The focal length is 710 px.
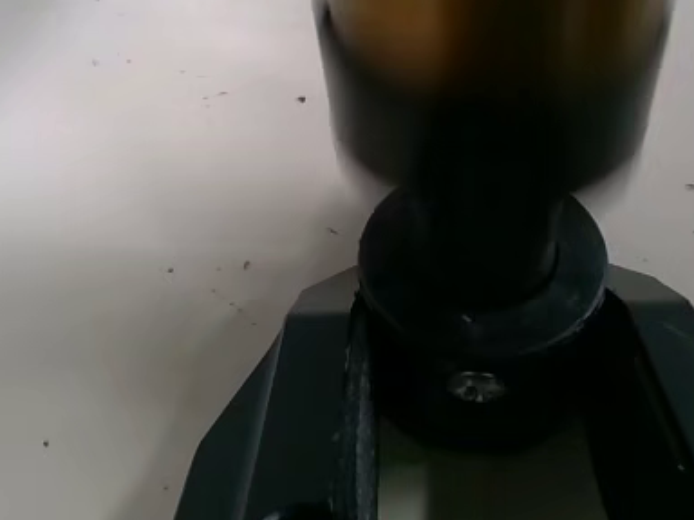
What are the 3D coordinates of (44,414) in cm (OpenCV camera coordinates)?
(-3.9, 2.0, 9.7)

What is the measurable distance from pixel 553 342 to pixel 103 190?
0.261 ft

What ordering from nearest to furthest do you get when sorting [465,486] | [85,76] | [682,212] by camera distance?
[465,486]
[682,212]
[85,76]

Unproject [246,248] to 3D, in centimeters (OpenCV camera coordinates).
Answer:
(-1.5, -0.2, 11.0)

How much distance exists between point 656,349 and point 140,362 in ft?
0.219

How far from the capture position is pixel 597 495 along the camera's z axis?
8.5 centimetres

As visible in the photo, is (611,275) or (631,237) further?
(631,237)

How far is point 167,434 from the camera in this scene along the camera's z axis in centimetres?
9.4

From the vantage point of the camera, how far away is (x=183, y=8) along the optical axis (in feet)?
0.489

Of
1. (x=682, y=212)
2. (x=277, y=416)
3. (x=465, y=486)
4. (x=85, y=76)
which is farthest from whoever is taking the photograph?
(x=85, y=76)

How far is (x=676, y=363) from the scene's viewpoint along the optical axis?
68 millimetres

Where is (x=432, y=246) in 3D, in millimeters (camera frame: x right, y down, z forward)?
(9, -1, 72)

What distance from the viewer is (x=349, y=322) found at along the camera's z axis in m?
0.078

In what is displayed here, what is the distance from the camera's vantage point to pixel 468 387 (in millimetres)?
76

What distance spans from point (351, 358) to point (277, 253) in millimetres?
39

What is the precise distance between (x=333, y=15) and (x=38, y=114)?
0.298 ft

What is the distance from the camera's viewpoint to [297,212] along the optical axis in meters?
0.113

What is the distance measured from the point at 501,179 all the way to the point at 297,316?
0.100 ft

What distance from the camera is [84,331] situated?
0.341 feet

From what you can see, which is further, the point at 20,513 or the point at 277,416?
the point at 20,513

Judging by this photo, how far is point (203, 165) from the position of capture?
0.121 m

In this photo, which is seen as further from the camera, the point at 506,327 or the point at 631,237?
the point at 631,237
